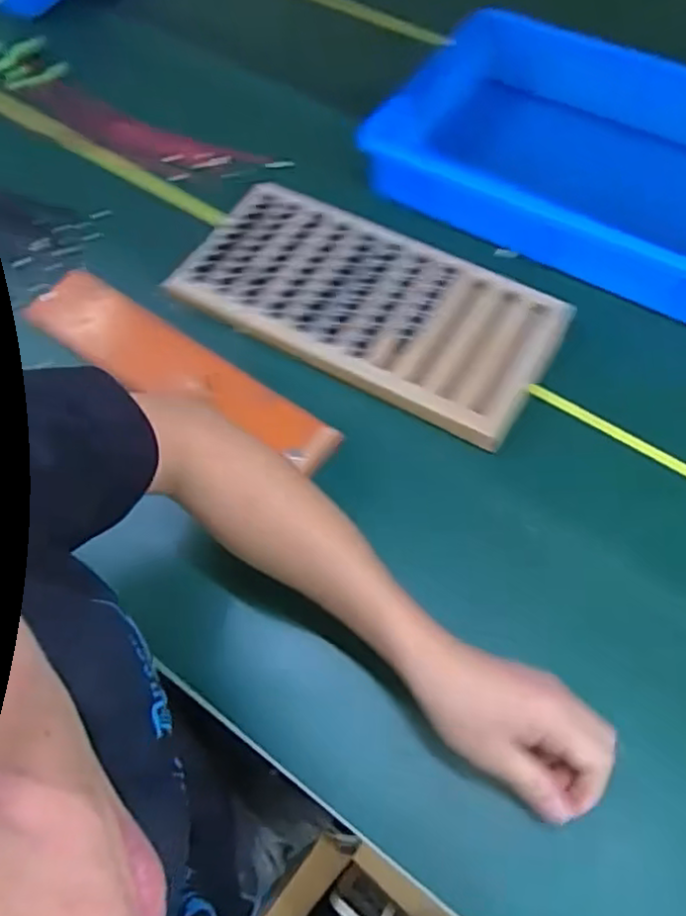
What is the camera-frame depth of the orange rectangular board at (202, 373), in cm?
63.7
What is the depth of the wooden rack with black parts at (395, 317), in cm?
66.7
